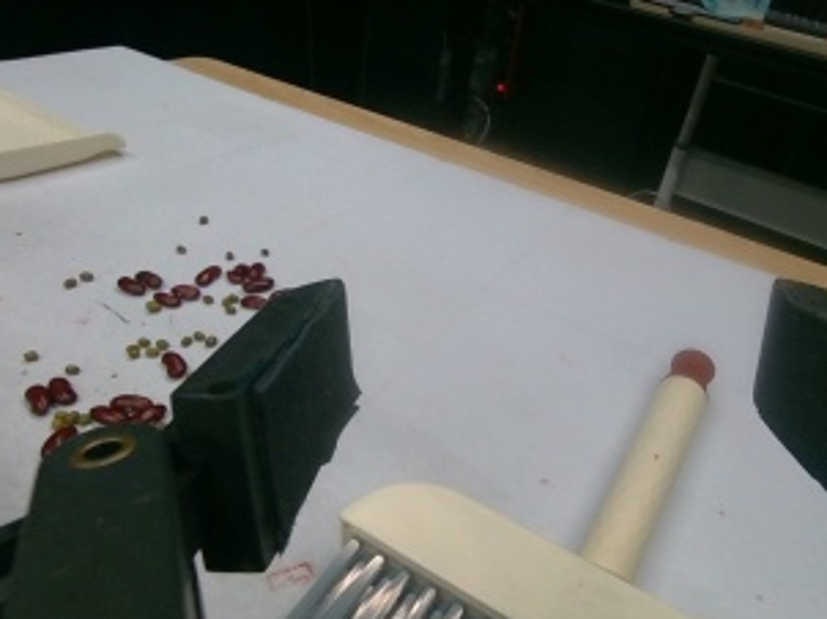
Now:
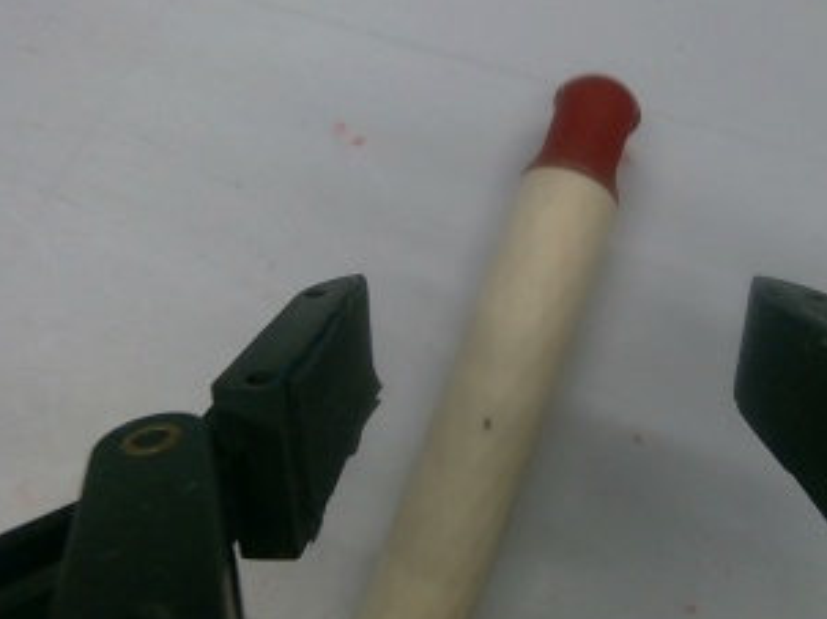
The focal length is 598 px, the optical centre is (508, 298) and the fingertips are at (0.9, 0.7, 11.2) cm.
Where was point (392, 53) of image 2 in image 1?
[588, 331]
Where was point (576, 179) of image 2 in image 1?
[689, 381]
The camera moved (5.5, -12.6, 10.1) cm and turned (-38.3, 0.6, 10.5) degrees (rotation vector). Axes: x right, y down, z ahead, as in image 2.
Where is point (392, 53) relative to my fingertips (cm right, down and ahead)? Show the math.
In image 1: (588, 331)
Lens distortion: small
With the camera's turn undone = (588, 331) rotated by (38.3, -0.6, -10.5) degrees = (561, -140)
Shift in y = -140 - 53 = -193 px
Pixels from centre = -140 - 298 = -438 px
Depth = (focal length * move down - pixels from centre * move ahead) / shift = (598 * (-12.6) - (-438) * 10.1) / (-193) = (-7534.8 - (-4423.8)) / (-193) = -3111 / (-193) = 16.1 cm
Right of the camera = (x - centre x) * depth / focal length = (392 - 508) * 16.1 / 598 = -3.1 cm
Down from the camera = (y - centre y) * depth / focal length = (53 - 298) * 16.1 / 598 = -6.6 cm
From the fingertips = (right, down, depth) - fingertips = (-3.1, -6.6, 16.1) - (0.9, 0.7, 11.2) = (-4.0, -7.3, 4.9) cm
Would closing now pinch that exact spot? no
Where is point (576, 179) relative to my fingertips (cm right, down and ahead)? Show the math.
In image 1: (689, 381)
Lens distortion: small
With the camera's turn undone = (689, 381) rotated by (38.3, -0.6, -10.5) degrees = (684, -94)
Shift in y = -94 - 179 = -273 px
Pixels from centre = -94 - 298 = -392 px
Depth = (focal length * move down - pixels from centre * move ahead) / shift = (598 * (-12.6) - (-392) * 10.1) / (-273) = (-7534.8 - (-3959.2)) / (-273) = -3575.6 / (-273) = 13.1 cm
Right of the camera = (x - centre x) * depth / focal length = (576 - 508) * 13.1 / 598 = 1.5 cm
Down from the camera = (y - centre y) * depth / focal length = (179 - 298) * 13.1 / 598 = -2.6 cm
From the fingertips = (right, down, depth) - fingertips = (1.5, -2.6, 13.1) - (0.9, 0.7, 11.2) = (0.6, -3.3, 1.9) cm
Would closing now pinch that exact spot? no
